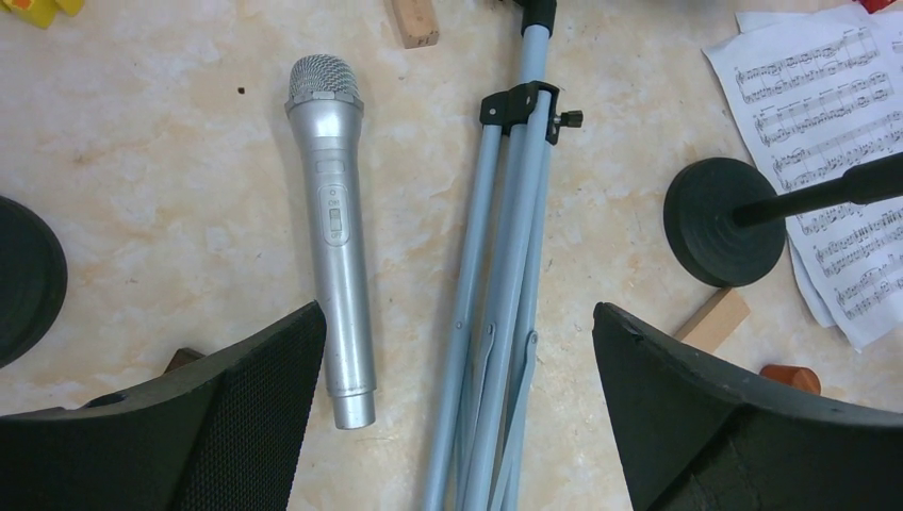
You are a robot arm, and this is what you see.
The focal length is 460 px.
Query: Cropping in from just one edge, from which edge, top or bottom, would the silver microphone at 335,224 survive longer than the folded tripod legs at 499,310?
Result: Bottom.
Query: The gripper is over the folded tripod legs at 499,310 and must go to the silver microphone at 335,224. Which way across the image should it move, right or left?
Result: Left.
Query: From the camera's view, which side of the folded tripod legs at 499,310 should I push, left or right, to slide it toward the silver microphone at 335,224?
Result: Right.
